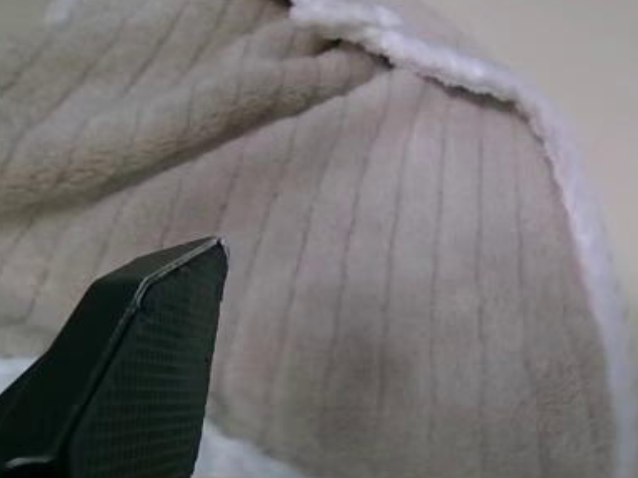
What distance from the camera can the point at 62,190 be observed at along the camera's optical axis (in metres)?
0.167

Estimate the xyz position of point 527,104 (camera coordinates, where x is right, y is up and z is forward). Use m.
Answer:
(0.070, 0.045, 0.214)

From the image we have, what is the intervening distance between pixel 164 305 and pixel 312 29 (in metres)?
0.170

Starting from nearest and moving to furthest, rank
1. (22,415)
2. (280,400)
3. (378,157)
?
1. (22,415)
2. (280,400)
3. (378,157)

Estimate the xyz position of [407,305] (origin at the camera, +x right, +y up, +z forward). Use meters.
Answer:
(0.021, -0.016, 0.157)

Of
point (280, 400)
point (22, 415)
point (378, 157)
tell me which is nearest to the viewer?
point (22, 415)

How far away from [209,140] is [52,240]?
1.94 inches

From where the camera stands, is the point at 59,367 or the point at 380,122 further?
the point at 380,122

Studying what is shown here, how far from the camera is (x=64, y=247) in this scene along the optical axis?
0.159m

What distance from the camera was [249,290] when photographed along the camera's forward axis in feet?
0.514

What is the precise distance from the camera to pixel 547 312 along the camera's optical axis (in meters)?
0.159

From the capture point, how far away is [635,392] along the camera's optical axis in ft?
0.471

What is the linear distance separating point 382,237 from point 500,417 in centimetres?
5.5

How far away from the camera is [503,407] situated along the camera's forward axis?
141mm

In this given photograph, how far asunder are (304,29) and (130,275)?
16.7 centimetres

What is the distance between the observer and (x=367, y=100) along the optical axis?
209mm

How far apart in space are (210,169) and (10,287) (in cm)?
5.6

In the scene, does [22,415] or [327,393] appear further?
[327,393]

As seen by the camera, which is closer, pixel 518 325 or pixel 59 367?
pixel 59 367

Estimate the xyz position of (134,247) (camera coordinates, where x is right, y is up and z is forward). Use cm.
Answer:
(-4.3, -0.2, 16.1)

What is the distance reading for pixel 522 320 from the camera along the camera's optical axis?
0.157 meters

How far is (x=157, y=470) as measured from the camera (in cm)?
7.6

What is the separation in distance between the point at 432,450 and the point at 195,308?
68mm
